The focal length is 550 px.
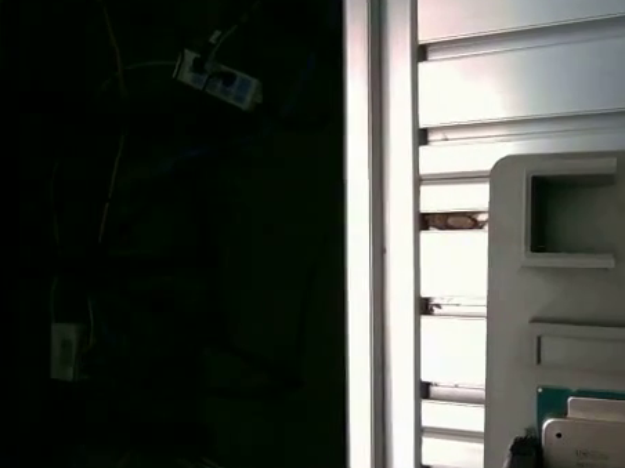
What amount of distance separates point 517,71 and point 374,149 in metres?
0.063

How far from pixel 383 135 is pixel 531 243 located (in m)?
0.079

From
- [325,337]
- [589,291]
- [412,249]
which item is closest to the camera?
[589,291]

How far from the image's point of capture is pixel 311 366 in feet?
3.520

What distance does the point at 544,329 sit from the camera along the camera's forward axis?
0.166 meters

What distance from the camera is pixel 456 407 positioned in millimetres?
216

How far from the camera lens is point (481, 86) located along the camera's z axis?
214 mm

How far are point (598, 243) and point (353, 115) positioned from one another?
4.14 inches

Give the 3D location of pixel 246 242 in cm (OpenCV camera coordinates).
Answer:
(-13.3, 1.8, 113.7)

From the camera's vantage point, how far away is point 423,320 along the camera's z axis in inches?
8.74

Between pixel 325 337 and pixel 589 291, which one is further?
pixel 325 337

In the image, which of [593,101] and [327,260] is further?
[327,260]

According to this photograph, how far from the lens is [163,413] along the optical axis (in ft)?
4.085

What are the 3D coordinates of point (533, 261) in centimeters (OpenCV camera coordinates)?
(6.8, 0.9, 16.5)

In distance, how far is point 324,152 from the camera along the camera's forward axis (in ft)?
3.500

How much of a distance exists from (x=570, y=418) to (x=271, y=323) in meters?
0.999

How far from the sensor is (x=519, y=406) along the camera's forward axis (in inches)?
6.61

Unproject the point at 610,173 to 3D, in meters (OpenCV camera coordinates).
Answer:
(0.089, -0.018, 0.159)

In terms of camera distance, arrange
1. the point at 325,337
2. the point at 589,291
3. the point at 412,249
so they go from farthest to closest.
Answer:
the point at 325,337 > the point at 412,249 > the point at 589,291

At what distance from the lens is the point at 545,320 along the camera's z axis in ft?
0.548

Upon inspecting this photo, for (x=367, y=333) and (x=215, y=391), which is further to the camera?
(x=215, y=391)

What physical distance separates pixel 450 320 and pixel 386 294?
28 millimetres

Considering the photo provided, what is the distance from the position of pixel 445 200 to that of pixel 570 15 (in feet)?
0.270
